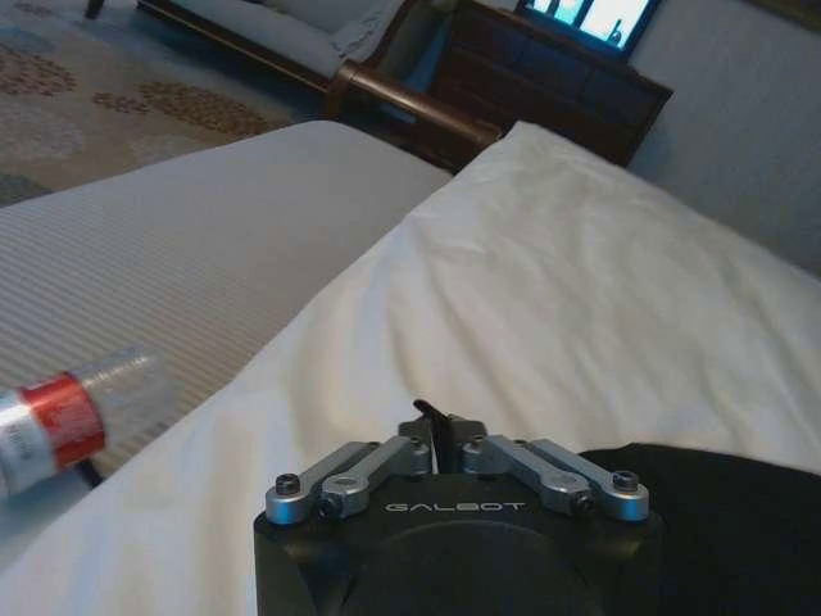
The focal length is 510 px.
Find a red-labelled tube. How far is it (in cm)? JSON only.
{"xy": [64, 411], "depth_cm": 32.4}
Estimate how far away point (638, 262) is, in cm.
69.0
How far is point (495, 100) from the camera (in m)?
2.67
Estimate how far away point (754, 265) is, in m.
0.98
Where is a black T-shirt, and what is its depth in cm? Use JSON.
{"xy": [731, 515], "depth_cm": 30.7}
